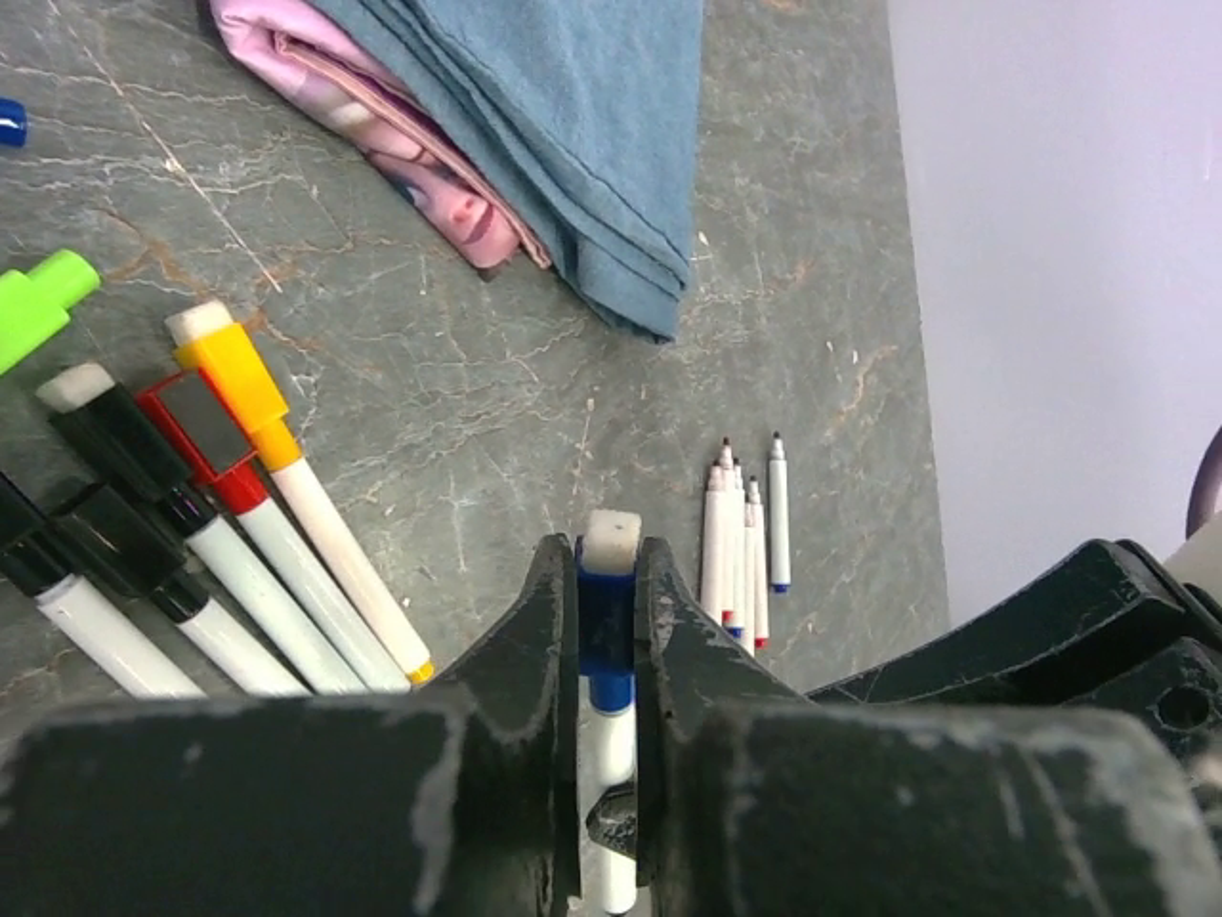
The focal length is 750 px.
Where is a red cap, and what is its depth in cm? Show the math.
Location: (184, 405)
Opposite edges: (165, 380), (258, 506)
Apparent span = √((258 − 165)² + (506 − 380)²) = 157 px
Real span ≈ 3.4 cm
Depth = focal length × real span / apparent span = 750 × 3.4 / 157 = 16.2 cm
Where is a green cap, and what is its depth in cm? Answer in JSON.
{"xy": [35, 300], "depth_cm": 14.1}
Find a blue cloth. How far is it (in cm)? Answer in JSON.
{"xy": [569, 100], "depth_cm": 22.8}
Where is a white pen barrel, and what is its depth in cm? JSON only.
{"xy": [73, 606], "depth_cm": 14.2}
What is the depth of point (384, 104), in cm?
20.3
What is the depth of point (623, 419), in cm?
30.6
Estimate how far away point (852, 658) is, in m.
0.482
